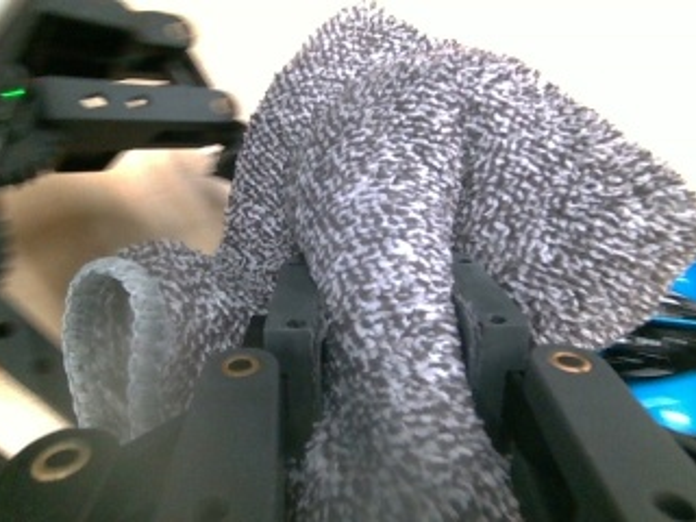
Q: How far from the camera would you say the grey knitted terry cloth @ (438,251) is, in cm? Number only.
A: 7.9
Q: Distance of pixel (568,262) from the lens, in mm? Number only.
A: 87
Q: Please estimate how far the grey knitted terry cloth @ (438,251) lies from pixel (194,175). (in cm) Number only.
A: 12.1
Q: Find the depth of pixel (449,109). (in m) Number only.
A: 0.090
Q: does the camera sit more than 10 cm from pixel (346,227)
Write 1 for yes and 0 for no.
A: 0
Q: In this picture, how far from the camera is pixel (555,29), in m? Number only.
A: 0.190
